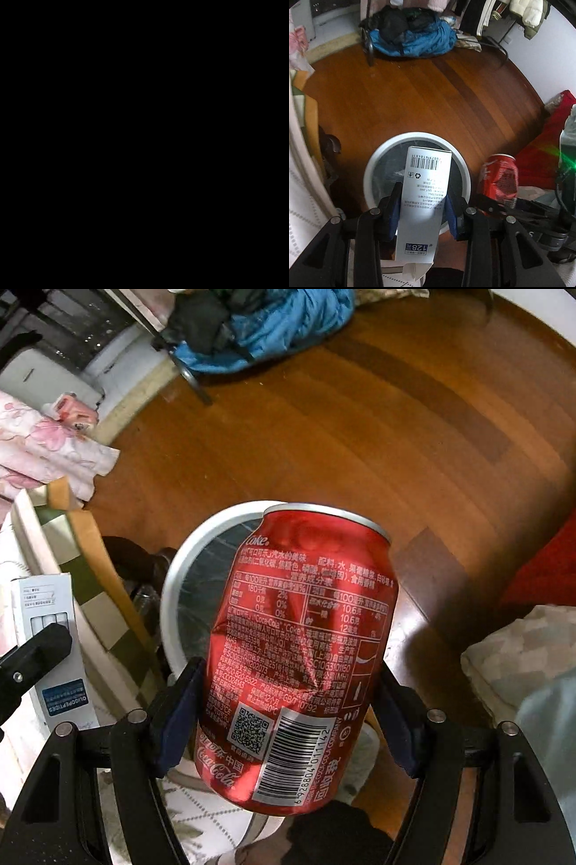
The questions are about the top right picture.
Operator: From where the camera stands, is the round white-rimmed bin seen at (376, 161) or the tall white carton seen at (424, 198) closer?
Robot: The tall white carton is the nearer one.
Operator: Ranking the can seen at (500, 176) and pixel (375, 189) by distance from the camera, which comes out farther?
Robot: pixel (375, 189)
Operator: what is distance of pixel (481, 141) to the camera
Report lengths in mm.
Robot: I'd say 709 mm.
